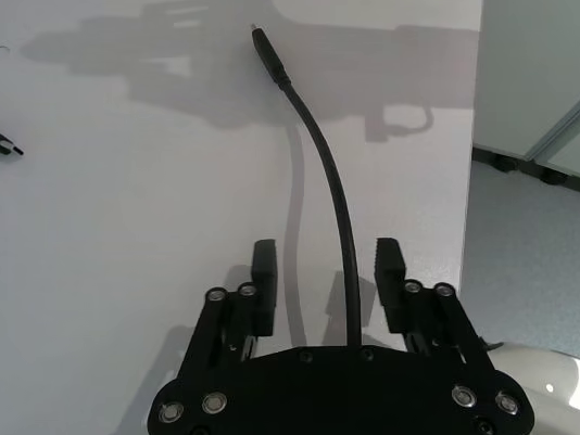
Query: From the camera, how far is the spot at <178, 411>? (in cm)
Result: 10 centimeters
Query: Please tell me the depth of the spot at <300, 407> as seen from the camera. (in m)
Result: 0.10 meters
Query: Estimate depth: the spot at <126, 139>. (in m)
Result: 0.21 meters
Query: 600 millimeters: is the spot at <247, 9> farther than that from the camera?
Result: no
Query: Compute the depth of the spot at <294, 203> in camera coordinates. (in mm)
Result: 200 millimeters
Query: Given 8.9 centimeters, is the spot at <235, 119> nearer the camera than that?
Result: no
